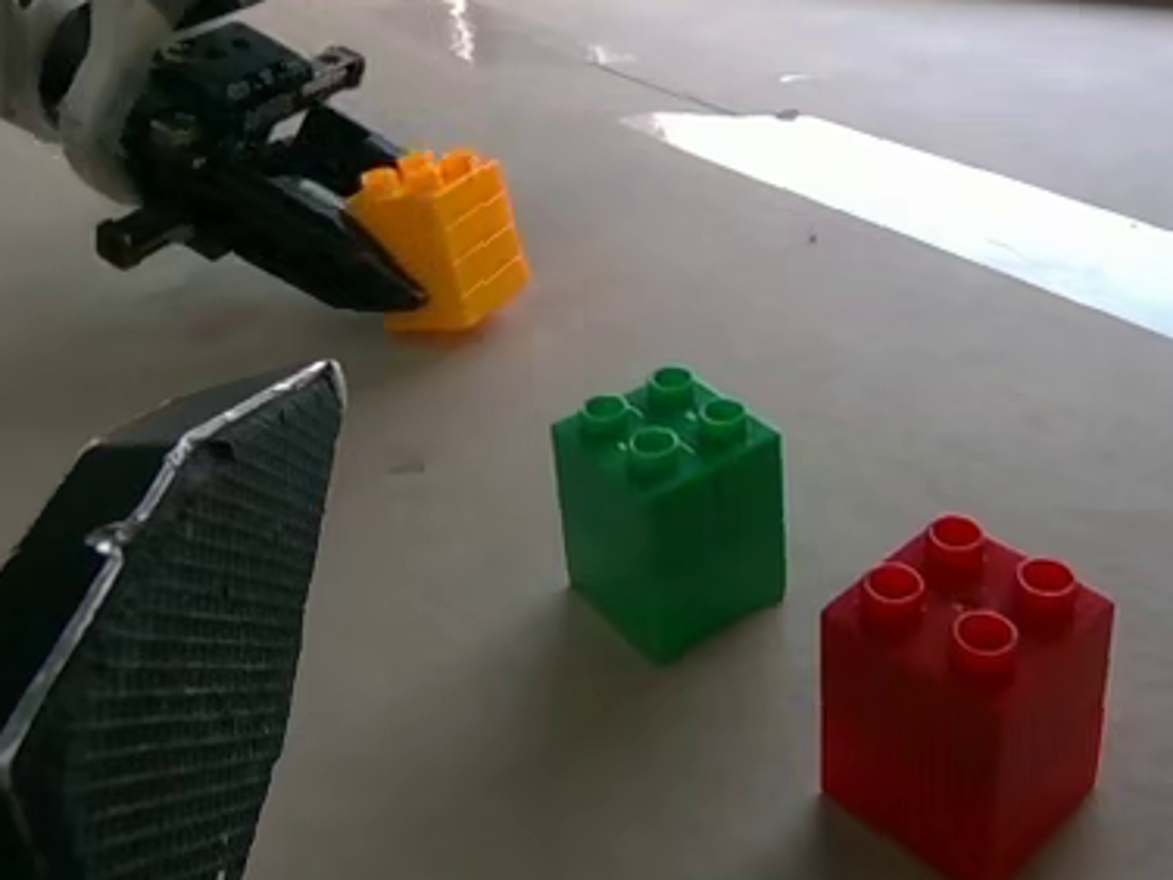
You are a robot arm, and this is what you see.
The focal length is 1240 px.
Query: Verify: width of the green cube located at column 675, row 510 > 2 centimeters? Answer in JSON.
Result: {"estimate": true}
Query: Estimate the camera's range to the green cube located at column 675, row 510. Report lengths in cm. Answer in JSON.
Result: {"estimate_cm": 21.3}
